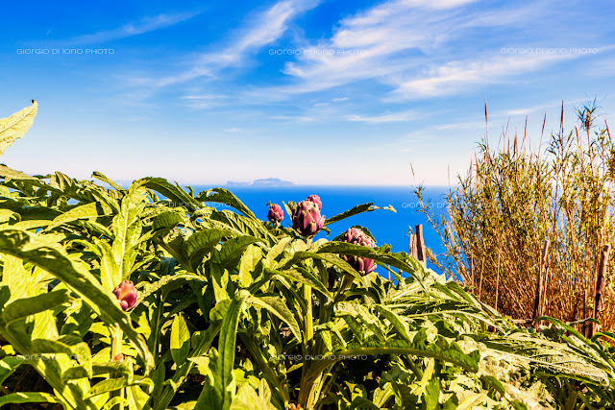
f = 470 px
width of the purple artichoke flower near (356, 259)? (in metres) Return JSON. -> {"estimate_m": 0.091}
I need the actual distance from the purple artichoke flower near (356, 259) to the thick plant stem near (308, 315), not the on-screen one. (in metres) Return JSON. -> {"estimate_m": 0.196}
